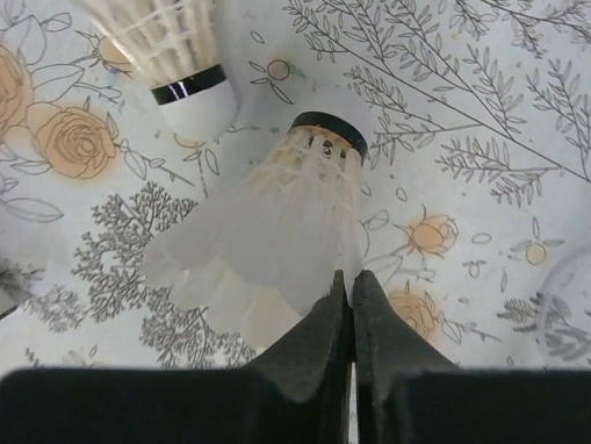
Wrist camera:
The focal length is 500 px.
Q: Could you work out the distance between the point at (93, 62) and the point at (459, 26)?
(A) 9 inches (B) 6 inches
A: B
Q: Can you tell how far the point at (36, 77) is from the camera?
(A) 12 inches (B) 31 inches (C) 19 inches (D) 8 inches
A: D
Q: i need the depth for the point at (137, 274)
(A) 19 inches (B) 12 inches (C) 5 inches (D) 8 inches
A: D
Q: For this image, is the camera closer to the point at (519, 185) or not, when compared with the point at (247, 262)?
(A) No (B) Yes
A: A
Q: Report the depth value at the point at (459, 26).
(A) 8 inches (B) 12 inches
A: A
Q: What's the range from the camera to the point at (456, 184)?
(A) 8 inches (B) 17 inches
A: A
Q: How much is the distance from the point at (456, 184) to the point at (36, 77)?
(A) 7 inches (B) 54 inches (C) 27 inches (D) 13 inches
A: A
